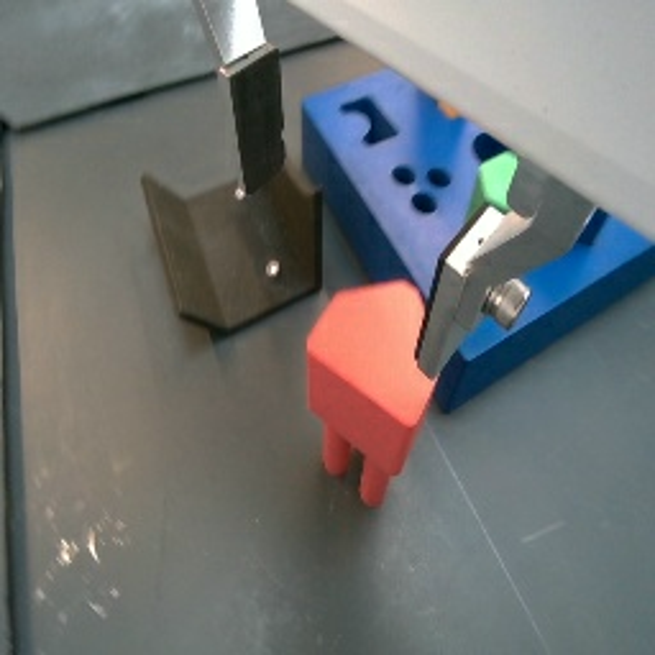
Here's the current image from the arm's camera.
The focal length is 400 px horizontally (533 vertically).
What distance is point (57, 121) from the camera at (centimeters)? It's roughly 41.4cm from the lens.
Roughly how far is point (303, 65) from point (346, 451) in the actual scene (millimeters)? That's roughly 373mm.
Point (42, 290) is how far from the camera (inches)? Roughly 12.3in.
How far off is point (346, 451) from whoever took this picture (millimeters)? 228mm from the camera.
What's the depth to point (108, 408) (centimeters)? Estimated at 26.6cm.
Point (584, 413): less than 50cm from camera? Yes.
